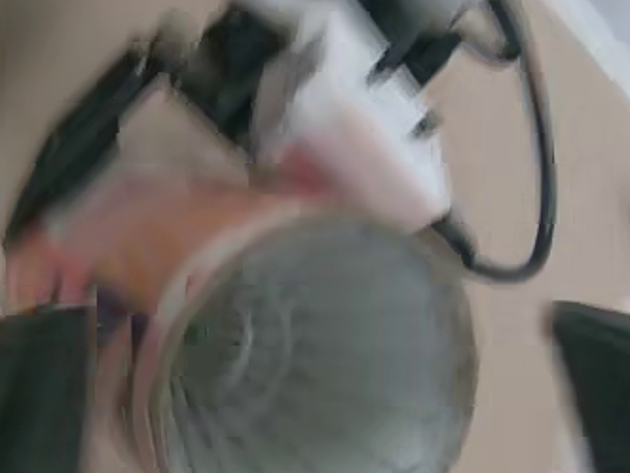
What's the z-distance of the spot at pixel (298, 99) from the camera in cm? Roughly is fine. 17 cm
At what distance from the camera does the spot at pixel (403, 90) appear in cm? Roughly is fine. 20 cm
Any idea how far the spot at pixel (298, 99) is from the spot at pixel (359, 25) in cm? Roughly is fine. 4 cm
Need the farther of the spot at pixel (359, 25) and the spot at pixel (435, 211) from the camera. The spot at pixel (359, 25)
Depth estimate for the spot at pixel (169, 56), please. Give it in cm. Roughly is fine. 21 cm
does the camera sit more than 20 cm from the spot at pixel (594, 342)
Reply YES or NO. NO
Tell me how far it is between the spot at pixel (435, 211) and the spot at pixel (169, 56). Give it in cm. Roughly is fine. 9 cm
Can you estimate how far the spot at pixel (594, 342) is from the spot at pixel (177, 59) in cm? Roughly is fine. 16 cm
